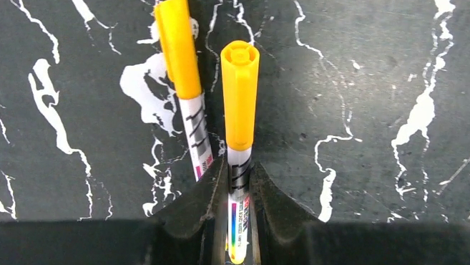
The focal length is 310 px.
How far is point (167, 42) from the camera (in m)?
0.122
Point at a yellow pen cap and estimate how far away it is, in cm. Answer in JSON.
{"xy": [172, 13], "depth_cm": 11.7}
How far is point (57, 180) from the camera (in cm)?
17.6
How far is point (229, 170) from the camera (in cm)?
13.3
